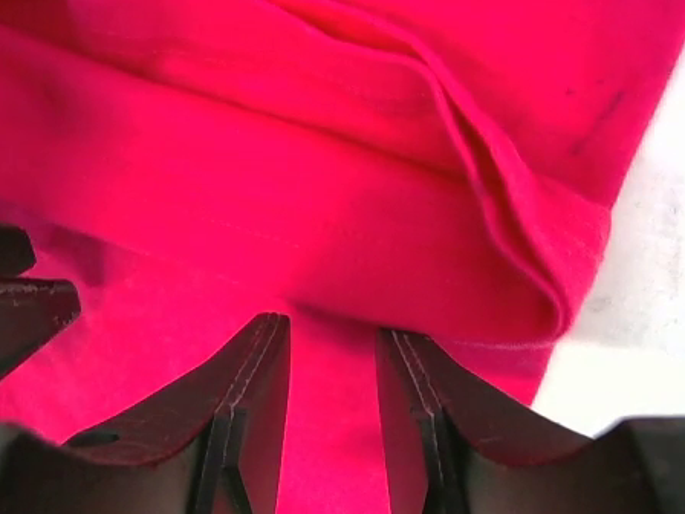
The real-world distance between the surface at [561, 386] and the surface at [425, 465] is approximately 103 millimetres.
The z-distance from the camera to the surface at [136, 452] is 66 millimetres.
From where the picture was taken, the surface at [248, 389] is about 95 millimetres away.
